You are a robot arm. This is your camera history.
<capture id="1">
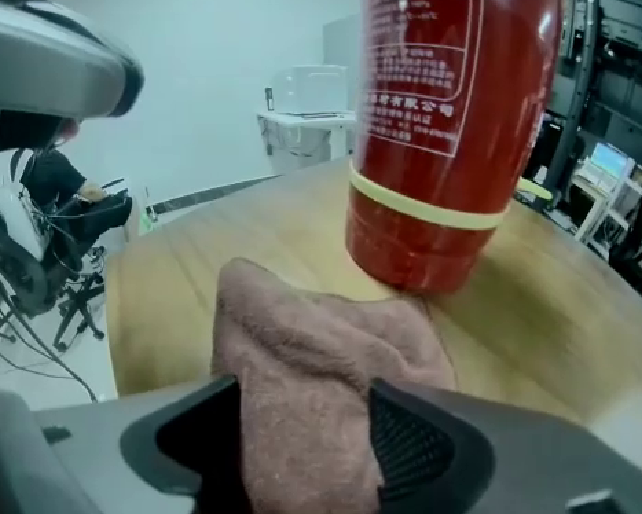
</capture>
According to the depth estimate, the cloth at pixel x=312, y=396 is 9.7 centimetres from the camera.
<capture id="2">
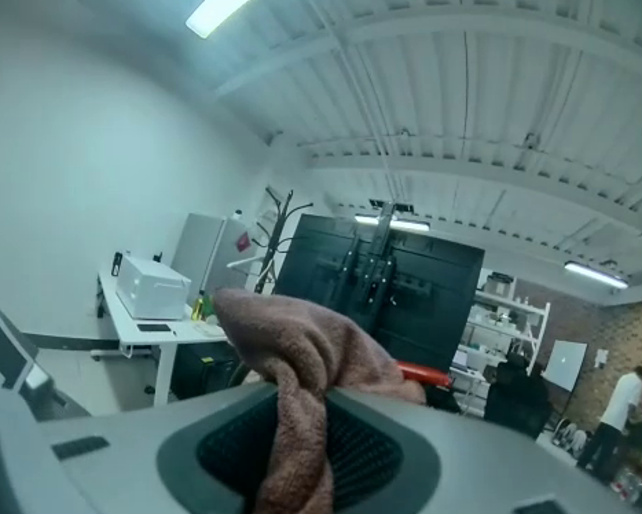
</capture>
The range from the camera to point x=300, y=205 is 301.2 centimetres.
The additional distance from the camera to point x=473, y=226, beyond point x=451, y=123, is 155.9 centimetres.
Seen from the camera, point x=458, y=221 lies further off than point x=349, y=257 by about 211.2 centimetres.
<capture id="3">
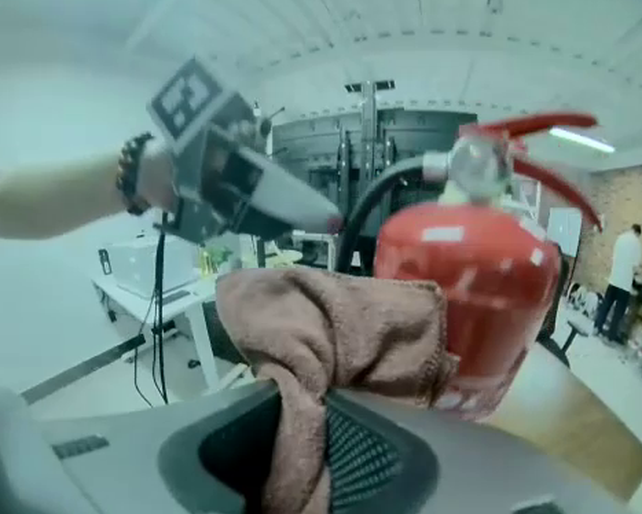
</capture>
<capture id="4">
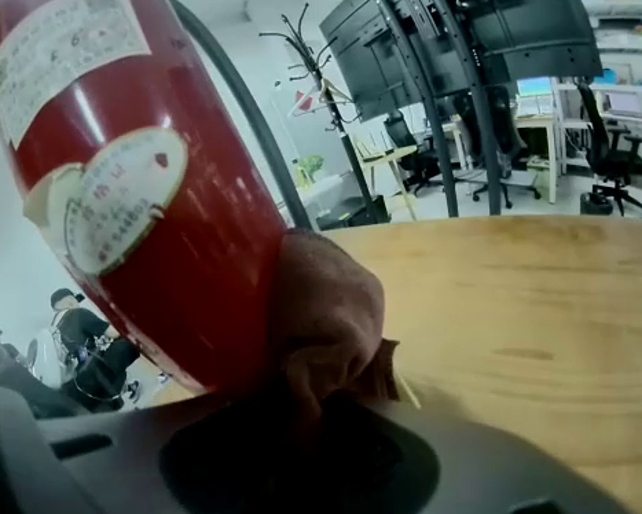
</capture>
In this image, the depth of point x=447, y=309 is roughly 21.4 centimetres.
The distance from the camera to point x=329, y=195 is 175.7 centimetres.
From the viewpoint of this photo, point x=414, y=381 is 16.4 centimetres away.
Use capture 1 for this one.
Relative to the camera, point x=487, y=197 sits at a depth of 10.0 centimetres.
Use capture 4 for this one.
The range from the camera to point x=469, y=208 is 178.3 centimetres.
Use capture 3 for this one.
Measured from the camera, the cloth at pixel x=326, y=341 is 10.0 centimetres away.
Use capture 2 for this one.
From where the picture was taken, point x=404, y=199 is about 323.9 centimetres away.
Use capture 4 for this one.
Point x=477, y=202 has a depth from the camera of 181.8 centimetres.
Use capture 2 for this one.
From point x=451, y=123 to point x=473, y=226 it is 219.6 centimetres.
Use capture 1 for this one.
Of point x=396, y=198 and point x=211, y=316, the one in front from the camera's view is point x=396, y=198.
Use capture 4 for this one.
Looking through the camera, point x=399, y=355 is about 19.3 centimetres away.
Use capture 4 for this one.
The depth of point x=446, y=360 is 16.7 centimetres.
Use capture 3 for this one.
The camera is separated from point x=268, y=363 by 9.6 centimetres.
